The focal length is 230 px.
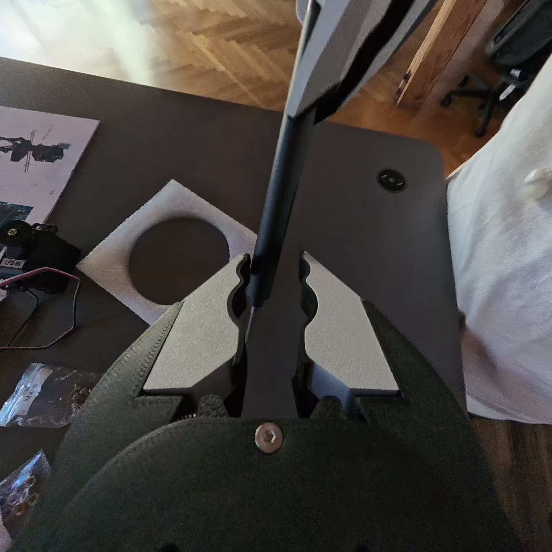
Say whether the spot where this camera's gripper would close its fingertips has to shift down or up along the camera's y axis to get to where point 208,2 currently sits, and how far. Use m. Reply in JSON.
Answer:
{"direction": "up", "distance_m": 2.652}

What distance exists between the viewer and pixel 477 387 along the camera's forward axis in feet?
0.764

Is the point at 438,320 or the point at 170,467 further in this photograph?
the point at 438,320

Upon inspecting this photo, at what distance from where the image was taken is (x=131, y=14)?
2.102m

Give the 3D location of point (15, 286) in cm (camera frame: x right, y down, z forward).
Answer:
(-18.8, 0.8, 16.7)

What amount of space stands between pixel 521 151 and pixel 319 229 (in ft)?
0.532

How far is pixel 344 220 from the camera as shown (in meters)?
0.244

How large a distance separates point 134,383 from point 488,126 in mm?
2861

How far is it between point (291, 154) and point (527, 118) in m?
0.200

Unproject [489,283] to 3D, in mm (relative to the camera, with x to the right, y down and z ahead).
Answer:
(178, 7, 193)

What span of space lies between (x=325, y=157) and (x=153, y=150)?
19.5 cm

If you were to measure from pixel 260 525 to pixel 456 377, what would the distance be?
226 mm

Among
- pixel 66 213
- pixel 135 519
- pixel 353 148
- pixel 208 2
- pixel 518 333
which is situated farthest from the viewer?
pixel 208 2

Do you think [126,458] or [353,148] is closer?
[126,458]

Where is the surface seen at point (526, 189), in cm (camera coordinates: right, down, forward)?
(18.4, -6.4, 17.1)

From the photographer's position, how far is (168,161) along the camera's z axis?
254 mm

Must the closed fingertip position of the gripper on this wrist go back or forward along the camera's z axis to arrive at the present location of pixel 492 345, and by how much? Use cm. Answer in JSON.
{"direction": "forward", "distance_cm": 4.8}

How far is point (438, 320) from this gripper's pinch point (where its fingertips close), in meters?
0.171

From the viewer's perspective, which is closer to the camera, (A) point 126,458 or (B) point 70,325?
(A) point 126,458

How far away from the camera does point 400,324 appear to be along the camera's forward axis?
0.685ft

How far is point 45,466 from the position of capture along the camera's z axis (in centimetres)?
15.7

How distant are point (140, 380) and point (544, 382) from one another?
0.914ft

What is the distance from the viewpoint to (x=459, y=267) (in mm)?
222

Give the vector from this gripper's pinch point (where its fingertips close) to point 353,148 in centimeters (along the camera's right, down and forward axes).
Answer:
(9.4, -14.0, 12.8)

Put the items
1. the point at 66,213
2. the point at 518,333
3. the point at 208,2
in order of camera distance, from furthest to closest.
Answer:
the point at 208,2, the point at 66,213, the point at 518,333

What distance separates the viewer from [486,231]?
0.198 metres

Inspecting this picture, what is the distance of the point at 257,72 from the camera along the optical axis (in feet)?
6.410
